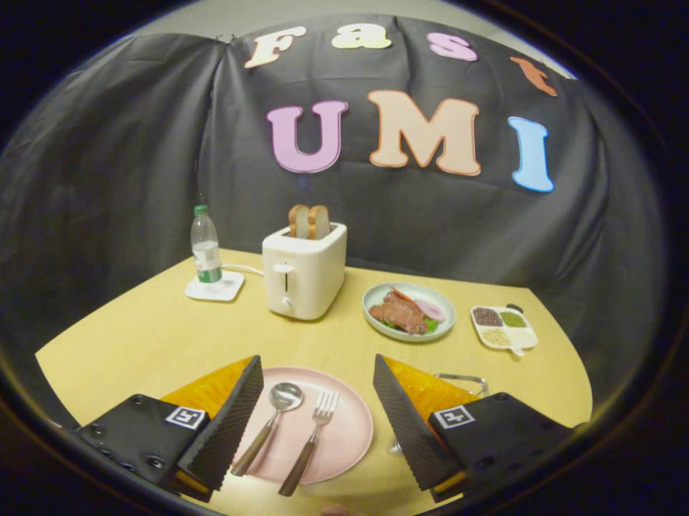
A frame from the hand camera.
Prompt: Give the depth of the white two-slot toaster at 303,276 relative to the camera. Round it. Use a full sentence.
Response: Along the camera's viewing axis, the white two-slot toaster at 303,276 is 41cm out.

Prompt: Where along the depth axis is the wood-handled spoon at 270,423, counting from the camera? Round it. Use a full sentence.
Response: The distance from the camera to the wood-handled spoon at 270,423 comes out to 20cm.

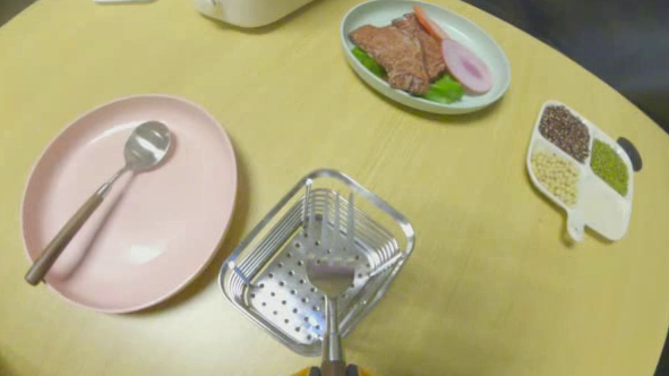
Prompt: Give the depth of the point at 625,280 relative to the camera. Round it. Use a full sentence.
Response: Along the camera's viewing axis, the point at 625,280 is 30cm out.

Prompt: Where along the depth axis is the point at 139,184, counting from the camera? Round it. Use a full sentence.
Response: The distance from the camera to the point at 139,184 comes out to 30cm.

